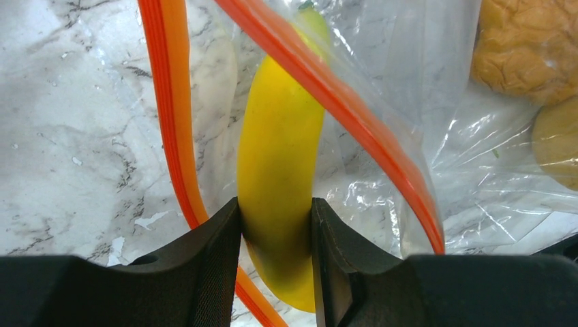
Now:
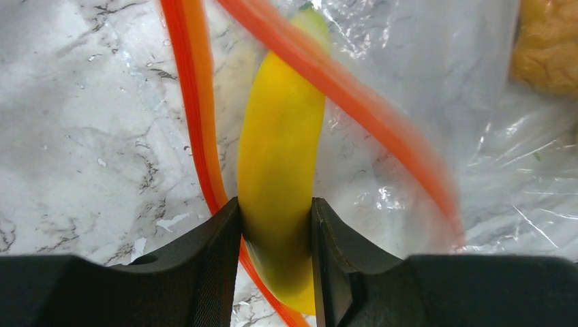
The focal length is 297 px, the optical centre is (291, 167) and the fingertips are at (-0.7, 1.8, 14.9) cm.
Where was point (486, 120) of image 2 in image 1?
[450, 118]
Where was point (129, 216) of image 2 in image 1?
[106, 215]
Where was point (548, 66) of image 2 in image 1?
[504, 69]
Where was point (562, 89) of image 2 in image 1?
[517, 91]
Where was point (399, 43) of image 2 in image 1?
[371, 44]
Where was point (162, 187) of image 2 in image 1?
[140, 185]
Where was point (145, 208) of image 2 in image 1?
[123, 206]
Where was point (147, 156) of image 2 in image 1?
[124, 154]
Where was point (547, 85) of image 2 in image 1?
[504, 87]
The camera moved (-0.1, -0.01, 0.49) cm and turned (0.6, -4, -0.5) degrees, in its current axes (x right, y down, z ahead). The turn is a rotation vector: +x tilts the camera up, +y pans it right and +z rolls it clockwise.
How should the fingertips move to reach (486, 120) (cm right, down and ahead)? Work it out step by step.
In image 1: (450, 118)
Lens distortion: small
Corrected for the turn = (450, 118) rotated by (-0.6, 4, 0.5) degrees = (478, 121)
Disparity in x = 478 − 486 = -8 px, too small to triangulate
Depth by eye ≈ 16.0 cm
Right of the camera = (x − centre x) × depth / focal length = (486 − 291) × 16.0 / 297 = 10.5 cm
Down from the camera = (y − centre y) × depth / focal length = (120 − 167) × 16.0 / 297 = -2.5 cm
From the fingertips = (right, down, depth) − fingertips = (10.5, -2.5, 16.0) − (-0.7, 1.8, 14.9) = (11.2, -4.3, 1.1) cm
Would the fingertips close on that exact spot? no
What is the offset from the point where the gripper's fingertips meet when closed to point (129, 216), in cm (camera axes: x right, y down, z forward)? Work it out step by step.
In image 1: (106, 215)
Lens distortion: small
Corrected for the turn = (106, 215) rotated by (-0.6, 4, 0.5) degrees = (133, 215)
Disparity in x = 133 − 129 = 4 px, too small to triangulate
Depth by eye ≈ 15.3 cm
Right of the camera ≈ -8.5 cm
Down from the camera ≈ 2.6 cm
From the fingertips = (right, down, depth) − fingertips = (-8.5, 2.6, 15.3) − (-0.7, 1.8, 14.9) = (-7.8, 0.8, 0.4) cm
Would the fingertips close on that exact spot? no
